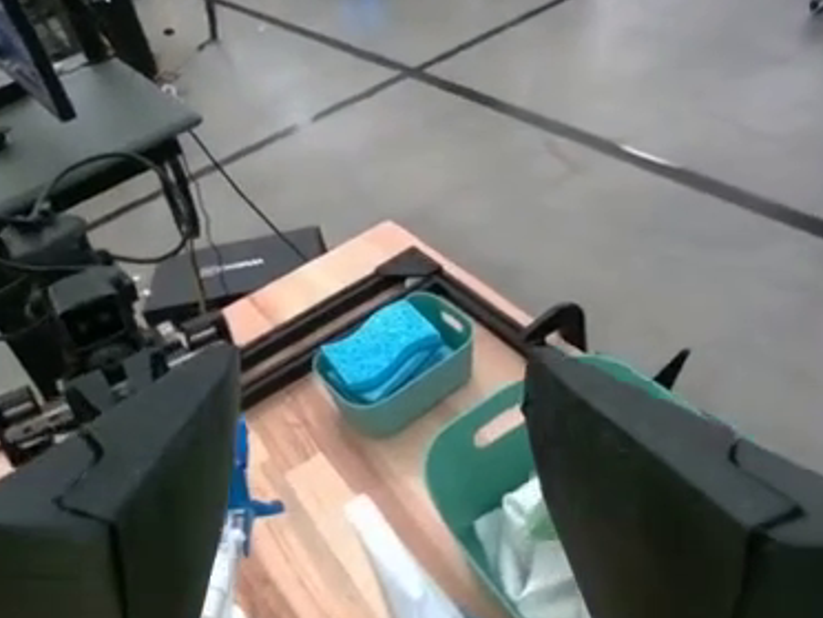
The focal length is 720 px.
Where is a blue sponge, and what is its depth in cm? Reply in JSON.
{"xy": [392, 346], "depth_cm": 70.4}
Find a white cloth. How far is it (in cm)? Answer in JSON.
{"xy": [521, 546], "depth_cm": 51.0}
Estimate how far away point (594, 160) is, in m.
2.53
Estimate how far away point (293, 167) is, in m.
3.05
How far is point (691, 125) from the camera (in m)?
2.56
